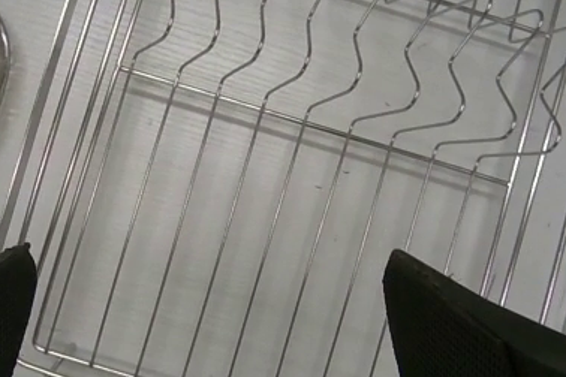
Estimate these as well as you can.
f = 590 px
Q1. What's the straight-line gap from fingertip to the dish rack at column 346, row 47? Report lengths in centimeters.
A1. 30.8 centimeters

